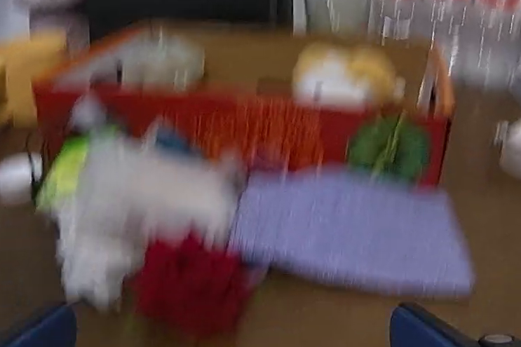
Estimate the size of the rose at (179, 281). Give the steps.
Physical size ~ 5.4 cm
Endpoints: (143, 265), (244, 310)
Size in pixels = sqrt((244 - 143)**2 + (310 - 265)**2) = 111 px
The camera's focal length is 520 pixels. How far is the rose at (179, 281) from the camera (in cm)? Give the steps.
Distance from the camera = focal length * physical size / size in pixels = 520 * 5.4 / 111 = 25.3 cm
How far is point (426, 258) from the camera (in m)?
0.283
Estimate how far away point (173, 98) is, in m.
0.370
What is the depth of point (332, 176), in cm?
34.7
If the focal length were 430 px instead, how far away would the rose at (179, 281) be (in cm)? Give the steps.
Distance from the camera = focal length * physical size / size in pixels = 430 * 5.4 / 111 = 20.9 cm
